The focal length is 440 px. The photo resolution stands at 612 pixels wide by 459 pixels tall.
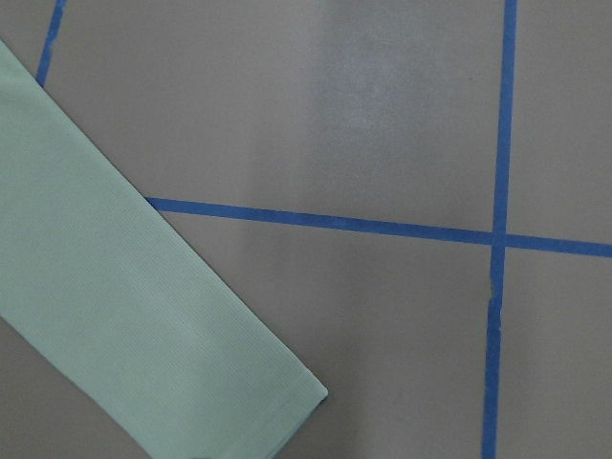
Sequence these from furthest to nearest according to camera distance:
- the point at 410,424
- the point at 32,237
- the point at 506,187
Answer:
the point at 32,237
the point at 506,187
the point at 410,424

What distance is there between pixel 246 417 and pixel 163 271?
13.0 cm

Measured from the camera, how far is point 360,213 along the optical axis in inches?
13.72

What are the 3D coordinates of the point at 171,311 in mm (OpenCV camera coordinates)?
(-106, 65, 347)

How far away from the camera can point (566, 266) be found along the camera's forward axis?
1.079ft

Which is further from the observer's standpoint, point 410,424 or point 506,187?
point 506,187

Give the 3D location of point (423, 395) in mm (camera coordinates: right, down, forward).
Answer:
(84, 122, 321)

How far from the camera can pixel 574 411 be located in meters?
0.31

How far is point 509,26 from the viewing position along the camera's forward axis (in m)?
0.37

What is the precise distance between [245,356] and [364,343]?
0.09m

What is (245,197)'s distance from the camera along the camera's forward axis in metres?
0.36

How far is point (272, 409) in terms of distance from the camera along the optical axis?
328mm

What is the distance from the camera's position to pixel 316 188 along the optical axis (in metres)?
0.35

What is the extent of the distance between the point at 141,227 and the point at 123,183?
41mm

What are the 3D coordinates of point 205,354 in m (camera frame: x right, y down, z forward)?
(-0.078, 0.097, 0.339)

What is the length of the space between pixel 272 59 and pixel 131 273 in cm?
21.3

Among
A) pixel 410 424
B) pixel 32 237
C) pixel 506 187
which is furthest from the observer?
pixel 32 237

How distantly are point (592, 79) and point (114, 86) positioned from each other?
398 millimetres

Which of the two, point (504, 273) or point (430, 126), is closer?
point (504, 273)

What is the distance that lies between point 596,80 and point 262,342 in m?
0.34

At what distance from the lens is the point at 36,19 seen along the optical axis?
40.6 cm

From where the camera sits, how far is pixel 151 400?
336 millimetres

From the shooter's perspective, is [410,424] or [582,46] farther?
[582,46]
